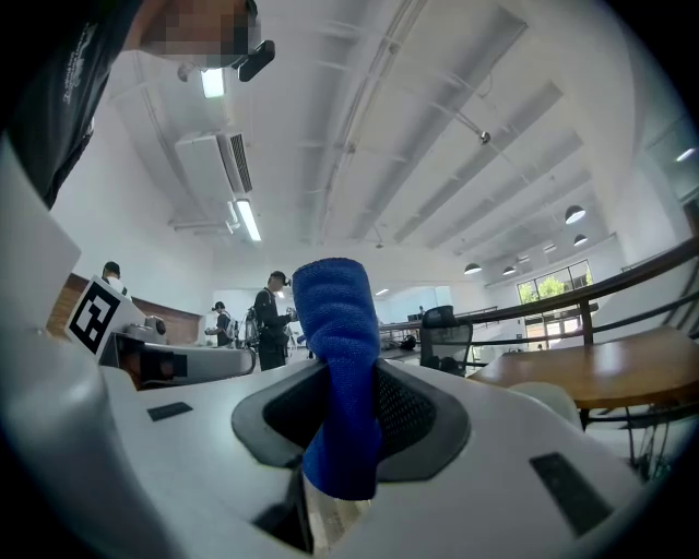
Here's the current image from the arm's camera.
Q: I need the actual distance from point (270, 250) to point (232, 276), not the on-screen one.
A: Just about 1.21 m.
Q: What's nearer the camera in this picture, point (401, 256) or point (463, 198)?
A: Point (463, 198) is closer to the camera.
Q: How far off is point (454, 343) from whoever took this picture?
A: Roughly 1.07 m.
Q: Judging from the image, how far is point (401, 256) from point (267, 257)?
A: 4.03 m
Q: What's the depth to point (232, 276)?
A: Depth: 3.72 m.
